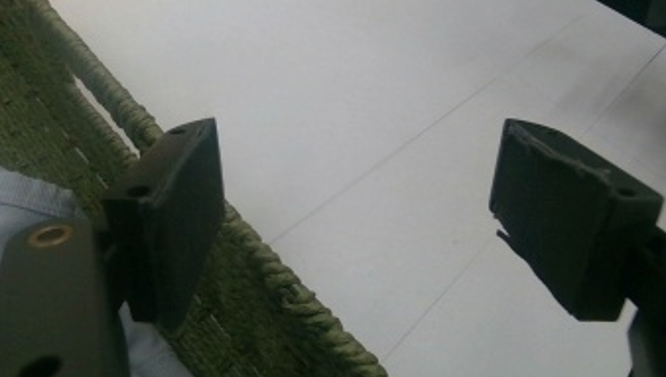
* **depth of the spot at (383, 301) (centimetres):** 25.3
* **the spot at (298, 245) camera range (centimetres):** 26.3
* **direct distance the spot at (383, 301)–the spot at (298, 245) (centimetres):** 6.1
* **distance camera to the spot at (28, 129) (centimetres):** 26.5
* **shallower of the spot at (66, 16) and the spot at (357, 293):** spot at (357, 293)
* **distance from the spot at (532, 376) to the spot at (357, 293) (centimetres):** 11.1
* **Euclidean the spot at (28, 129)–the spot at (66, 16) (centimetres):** 12.7
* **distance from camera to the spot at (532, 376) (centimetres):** 24.5
